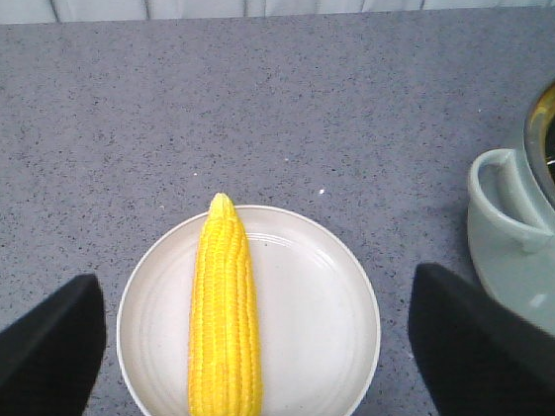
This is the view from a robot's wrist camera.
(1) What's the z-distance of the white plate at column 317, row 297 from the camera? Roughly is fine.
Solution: Somewhere near 41 centimeters.
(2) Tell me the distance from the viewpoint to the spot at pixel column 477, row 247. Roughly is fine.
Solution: Depth: 40 centimeters.
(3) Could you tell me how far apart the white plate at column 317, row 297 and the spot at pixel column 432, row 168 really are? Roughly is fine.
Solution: I'd say 19 centimeters.
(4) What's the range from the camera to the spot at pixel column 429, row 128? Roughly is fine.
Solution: Roughly 54 centimeters from the viewpoint.
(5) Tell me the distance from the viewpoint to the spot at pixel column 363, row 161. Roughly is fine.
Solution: It's about 51 centimeters away.
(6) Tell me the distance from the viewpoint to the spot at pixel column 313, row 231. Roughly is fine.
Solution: Around 43 centimeters.
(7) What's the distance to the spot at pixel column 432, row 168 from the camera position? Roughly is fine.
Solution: Roughly 50 centimeters from the viewpoint.
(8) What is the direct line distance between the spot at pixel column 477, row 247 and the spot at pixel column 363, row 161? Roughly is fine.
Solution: Around 15 centimeters.
